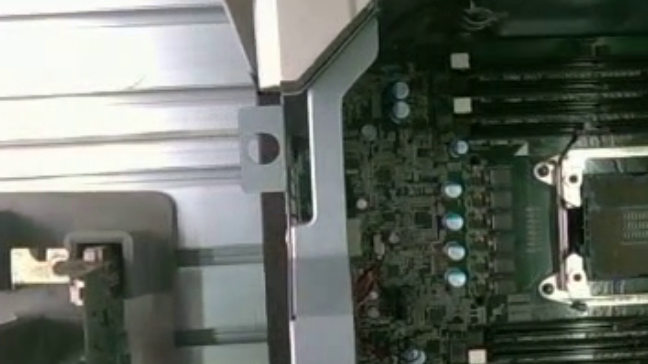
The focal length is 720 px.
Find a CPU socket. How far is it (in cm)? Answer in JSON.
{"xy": [641, 207], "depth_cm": 34.3}
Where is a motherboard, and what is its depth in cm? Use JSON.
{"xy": [637, 253], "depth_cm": 34.3}
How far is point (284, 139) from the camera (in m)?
0.204
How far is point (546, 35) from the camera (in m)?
0.335
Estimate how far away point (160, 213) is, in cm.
35.1
